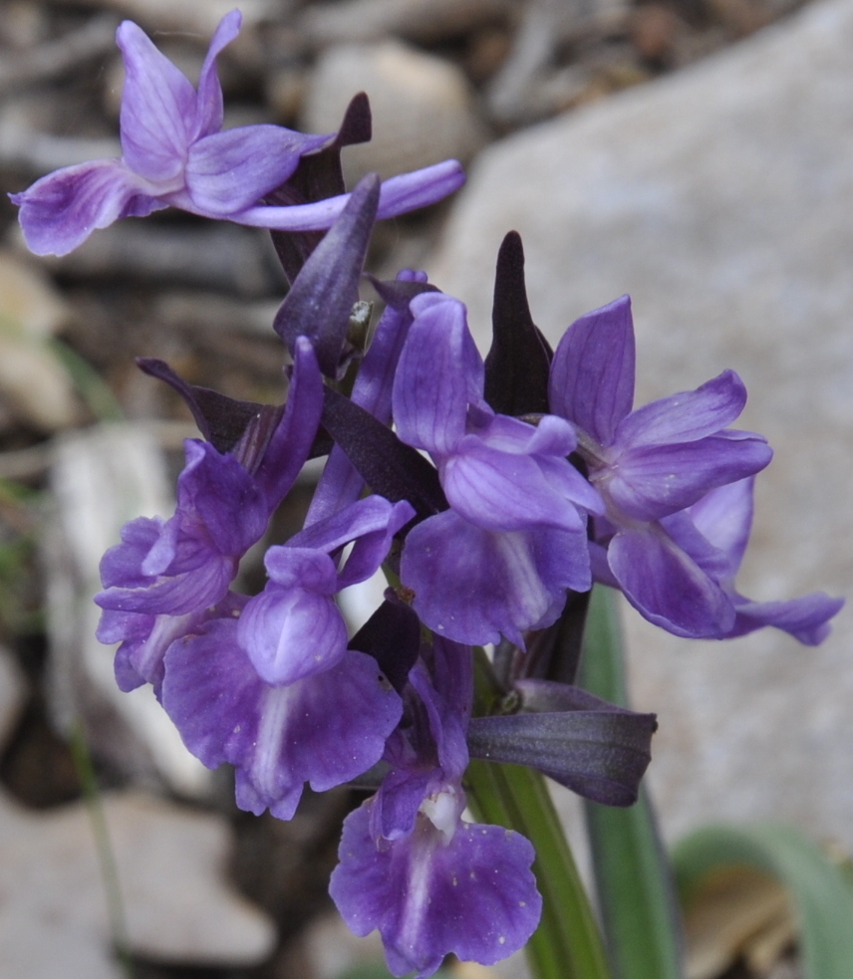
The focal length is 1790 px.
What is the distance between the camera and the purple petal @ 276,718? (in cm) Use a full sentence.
In this image, the depth of the purple petal @ 276,718 is roughly 10.5 cm.
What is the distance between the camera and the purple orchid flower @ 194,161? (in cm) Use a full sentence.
In this image, the depth of the purple orchid flower @ 194,161 is roughly 11.0 cm.
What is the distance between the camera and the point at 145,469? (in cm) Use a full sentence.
In this image, the depth of the point at 145,469 is roughly 23.5 cm.
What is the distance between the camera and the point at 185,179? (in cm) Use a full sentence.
In this image, the depth of the point at 185,179 is roughly 11.0 cm.
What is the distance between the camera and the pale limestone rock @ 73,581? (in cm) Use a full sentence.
In this image, the depth of the pale limestone rock @ 73,581 is roughly 22.9 cm.
